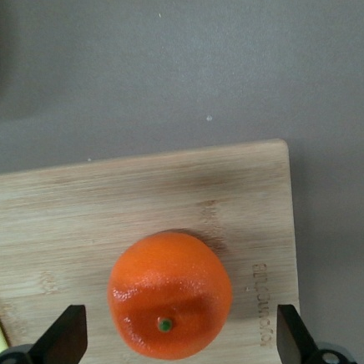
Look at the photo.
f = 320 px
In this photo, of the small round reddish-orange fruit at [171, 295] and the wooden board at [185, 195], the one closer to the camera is the small round reddish-orange fruit.
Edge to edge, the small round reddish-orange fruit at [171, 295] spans 7.0 centimeters.
